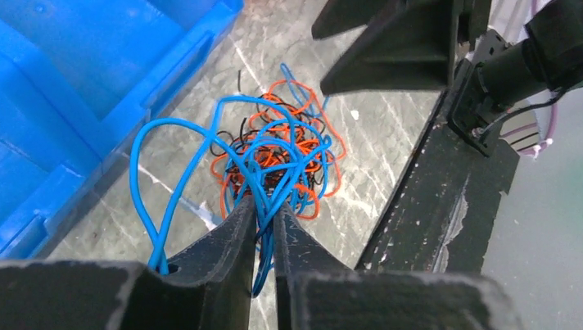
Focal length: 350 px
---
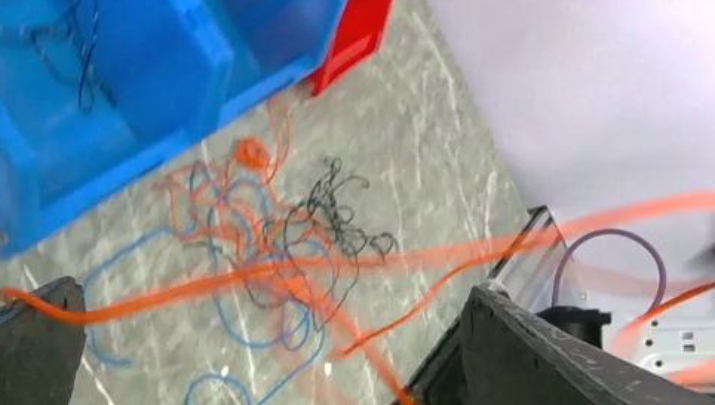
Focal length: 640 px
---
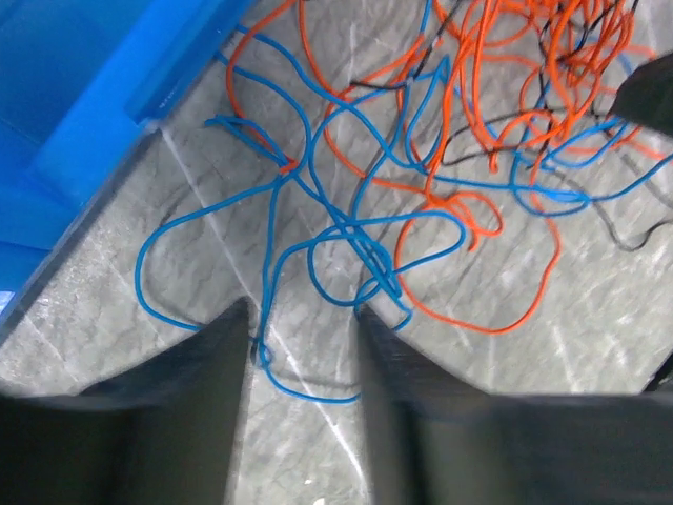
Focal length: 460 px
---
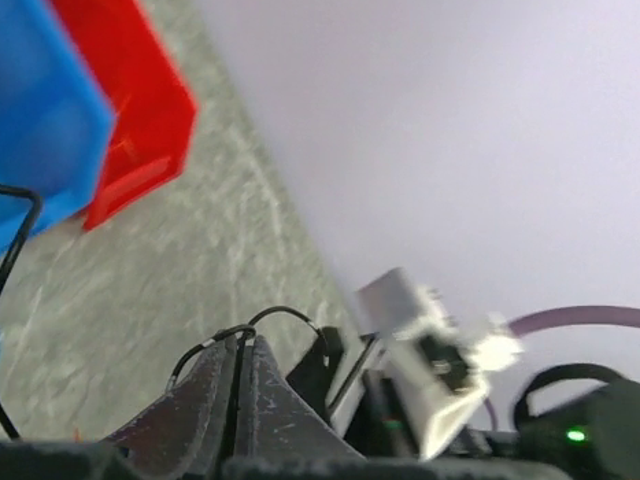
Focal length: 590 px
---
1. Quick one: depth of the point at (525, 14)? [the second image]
799mm
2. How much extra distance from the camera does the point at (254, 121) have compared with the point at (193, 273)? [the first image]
226mm
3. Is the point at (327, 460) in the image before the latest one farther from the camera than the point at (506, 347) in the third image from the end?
yes
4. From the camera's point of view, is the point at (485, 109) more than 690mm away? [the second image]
yes
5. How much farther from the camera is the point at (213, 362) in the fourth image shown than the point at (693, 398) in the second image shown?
28mm
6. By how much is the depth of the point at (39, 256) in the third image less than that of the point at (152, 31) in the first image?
171mm
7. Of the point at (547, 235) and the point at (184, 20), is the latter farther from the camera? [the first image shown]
no
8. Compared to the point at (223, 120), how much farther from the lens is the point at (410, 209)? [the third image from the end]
225mm
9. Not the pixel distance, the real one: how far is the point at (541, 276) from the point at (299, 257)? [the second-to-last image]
128mm
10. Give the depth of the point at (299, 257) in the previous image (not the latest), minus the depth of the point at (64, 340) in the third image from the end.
59mm
